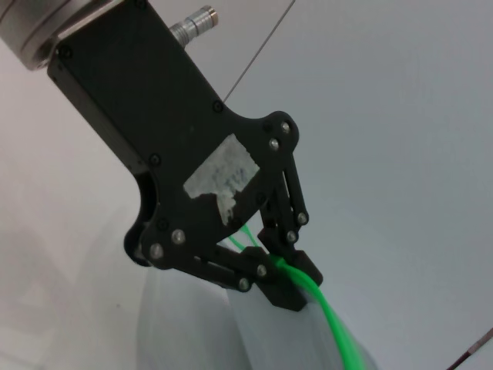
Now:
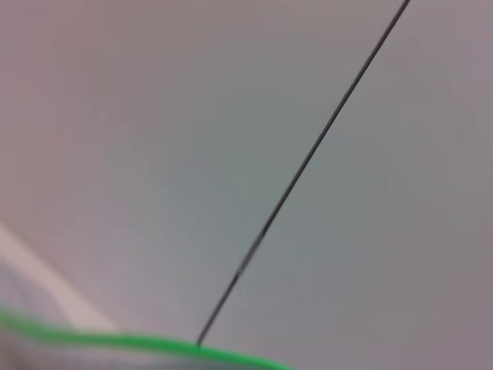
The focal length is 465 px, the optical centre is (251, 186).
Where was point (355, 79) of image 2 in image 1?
out of view
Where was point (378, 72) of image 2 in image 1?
out of view
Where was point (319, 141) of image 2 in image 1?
out of view
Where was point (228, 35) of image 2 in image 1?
out of view
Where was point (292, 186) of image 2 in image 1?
out of view
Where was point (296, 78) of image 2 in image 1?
out of view
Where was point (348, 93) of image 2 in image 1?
out of view
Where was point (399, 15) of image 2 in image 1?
out of view
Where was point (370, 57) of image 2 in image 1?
out of view
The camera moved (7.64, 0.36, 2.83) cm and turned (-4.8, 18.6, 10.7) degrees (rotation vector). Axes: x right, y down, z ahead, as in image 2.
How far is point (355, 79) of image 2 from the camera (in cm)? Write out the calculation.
Match in image 1: out of view, so can't triangulate
Depth ≈ 38.4 cm
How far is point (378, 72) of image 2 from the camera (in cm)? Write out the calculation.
Match in image 1: out of view, so can't triangulate
Depth ≈ 37.8 cm
